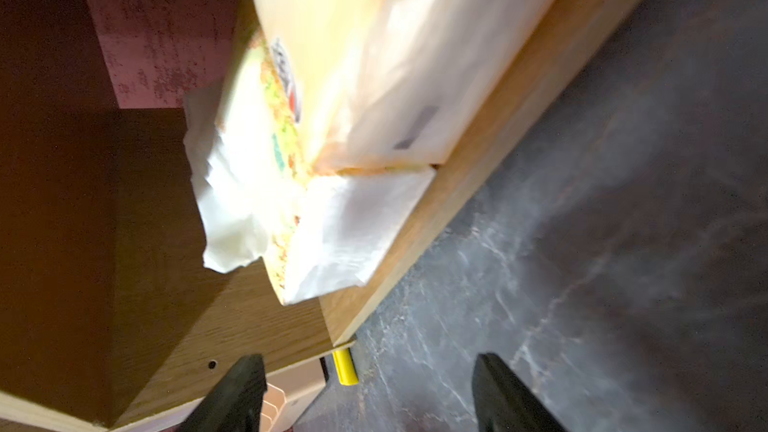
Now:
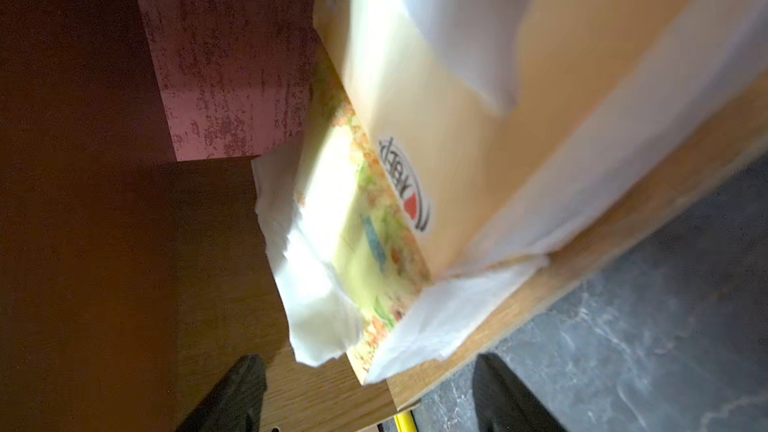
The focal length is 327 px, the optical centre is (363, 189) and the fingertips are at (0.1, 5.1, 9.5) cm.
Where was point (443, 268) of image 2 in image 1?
[317, 158]
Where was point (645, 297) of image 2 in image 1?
[517, 208]
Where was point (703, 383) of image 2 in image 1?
[551, 275]
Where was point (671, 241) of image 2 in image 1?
[534, 152]
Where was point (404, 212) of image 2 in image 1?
[290, 111]
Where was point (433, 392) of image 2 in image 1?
[365, 328]
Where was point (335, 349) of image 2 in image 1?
[245, 259]
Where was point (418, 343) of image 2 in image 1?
[327, 258]
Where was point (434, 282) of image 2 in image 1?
[316, 177]
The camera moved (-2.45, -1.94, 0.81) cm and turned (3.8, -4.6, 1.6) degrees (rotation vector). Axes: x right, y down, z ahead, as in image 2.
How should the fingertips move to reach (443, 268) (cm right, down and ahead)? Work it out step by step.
Same point in image 1: (317, 158)
Lens distortion: small
Without the rotation = (317, 158) rotated by (-3.8, 4.6, -1.6) degrees = (343, 181)
Parallax in x = 343 - 443 = -100 px
Pixels from centre = 343 - 363 = -20 px
Depth = (focal length * move right - pixels from centre * move ahead) / parallax = (327 * (-2.45) - (-20) * 0.81) / (-100) = (-801.15 - (-16.2)) / (-100) = -784.95 / (-100) = 7.8 cm
Right of the camera = (x - centre x) * depth / focal length = (443 - 363) * 7.8 / 327 = 1.9 cm
Down from the camera = (y - centre y) * depth / focal length = (268 - 189) * 7.8 / 327 = 1.9 cm
From the fingertips = (right, down, depth) - fingertips = (1.9, 1.9, 7.8) - (0.1, 5.1, 9.5) = (1.8, -3.2, -1.7) cm
Is that point where the fingertips would close? no
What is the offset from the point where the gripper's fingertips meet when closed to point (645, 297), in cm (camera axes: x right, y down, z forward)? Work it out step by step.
Same point in image 1: (517, 208)
Lens distortion: small
Without the rotation = (517, 208) rotated by (-3.8, 4.6, -1.6) degrees = (552, 226)
Parallax in x = 552 - 645 = -93 px
Pixels from centre = 552 - 363 = 189 px
Depth = (focal length * move right - pixels from centre * move ahead) / parallax = (327 * (-2.45) - 189 * 0.81) / (-93) = (-801.15 - 153.09) / (-93) = -954.24 / (-93) = 10.3 cm
Right of the camera: about 8.9 cm
Down from the camera: about 3.2 cm
From the fingertips = (right, down, depth) - fingertips = (8.9, 3.2, 10.3) - (0.1, 5.1, 9.5) = (8.8, -1.9, 0.8) cm
Is that point where the fingertips would close? no
